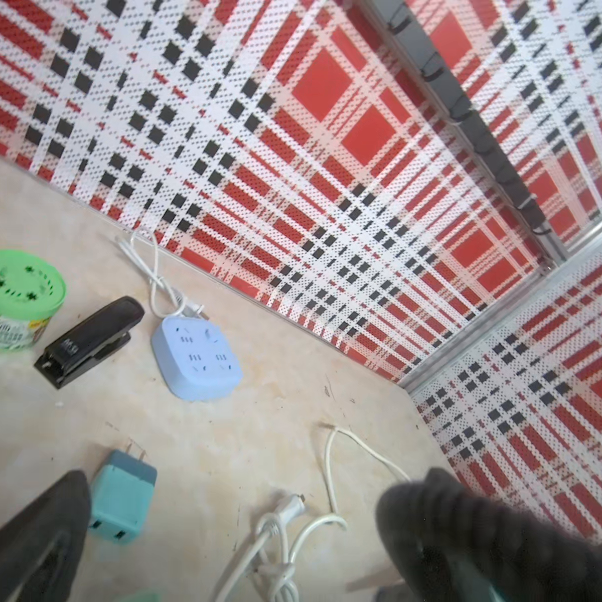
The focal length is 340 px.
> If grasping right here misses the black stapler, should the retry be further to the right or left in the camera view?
left
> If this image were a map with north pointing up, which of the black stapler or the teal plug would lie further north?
the black stapler
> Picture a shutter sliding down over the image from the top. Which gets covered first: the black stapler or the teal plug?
the black stapler
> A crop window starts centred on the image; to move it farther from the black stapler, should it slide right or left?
right
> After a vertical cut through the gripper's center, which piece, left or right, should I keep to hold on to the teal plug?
left
